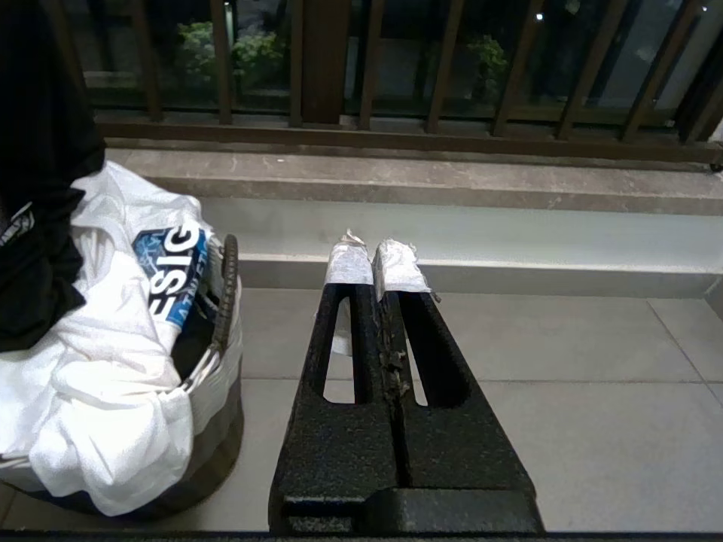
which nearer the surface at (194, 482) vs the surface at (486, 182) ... the surface at (194, 482)
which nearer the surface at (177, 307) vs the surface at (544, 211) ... the surface at (177, 307)
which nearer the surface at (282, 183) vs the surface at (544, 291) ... the surface at (282, 183)
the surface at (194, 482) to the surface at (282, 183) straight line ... 48 cm
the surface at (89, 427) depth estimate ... 38 cm
